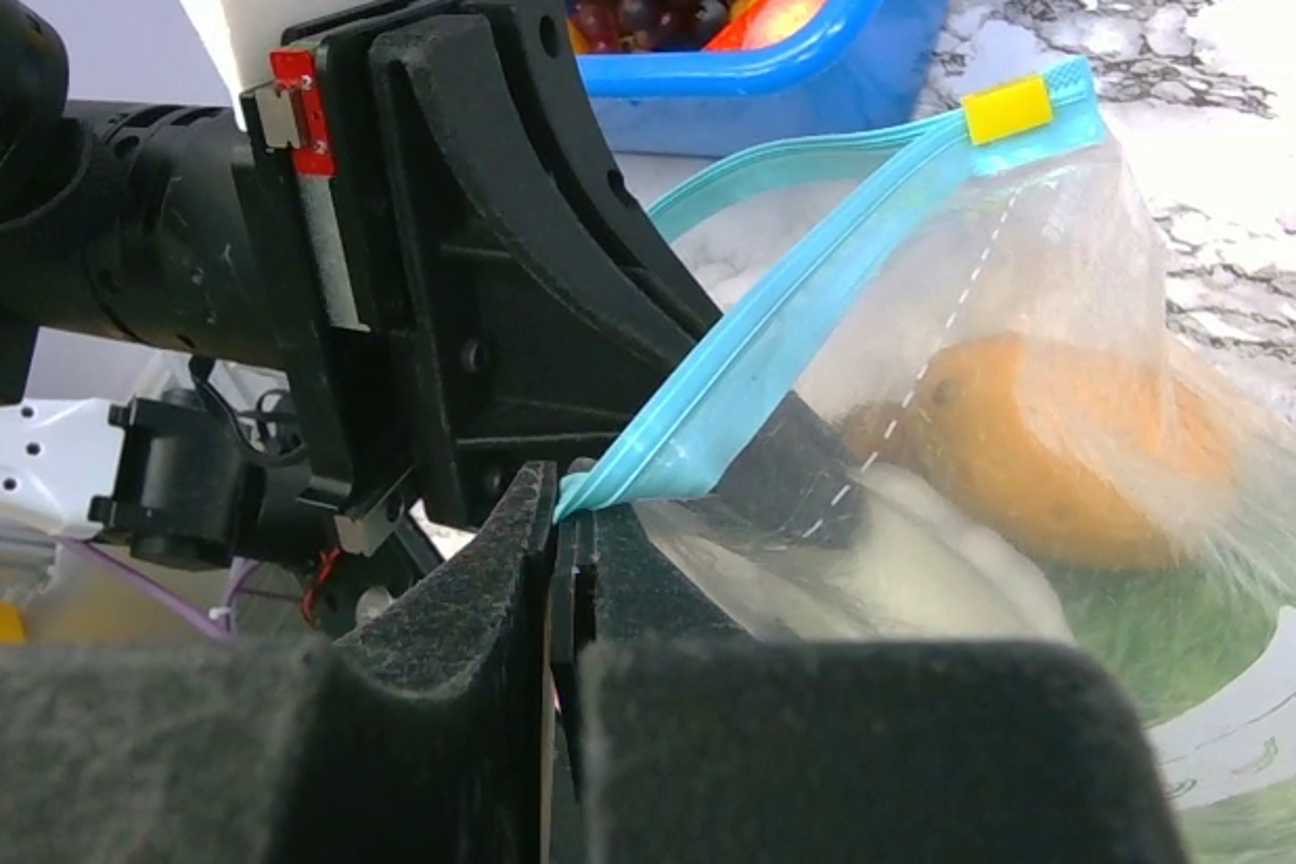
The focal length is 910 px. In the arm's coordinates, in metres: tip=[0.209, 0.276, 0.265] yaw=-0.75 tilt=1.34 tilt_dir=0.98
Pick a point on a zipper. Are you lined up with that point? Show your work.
Zipper: pixel (671, 436)
Going straight down, the gripper lands at: (968, 634)
Error right in the picture ≈ 0.027 m, ignoring height (the point only appears left of the landing spot because of the viewpoint)
Error up in the picture ≈ -0.001 m
Picture right, in the arm's axes = (cos(yaw), sin(yaw)) = (cos(-0.75), sin(-0.75)) = (0.732, -0.682)
Picture up, in the arm's axes = (-sin(yaw), cos(yaw)) = (0.682, 0.732)
Move = error right × picture right + error up × picture up = 0.027 × (0.732, -0.682) + (-0.001) × (0.682, 0.732) = (0.019, -0.019) m
Target = tip + move = (0.209, 0.276) + (0.019, -0.019) = (0.228, 0.257) m
Distance to move = √(0.019² + (-0.019)²) = 0.027 m
Lined up (within 0.02 m)? 0.027 ≥ 0.02, so no
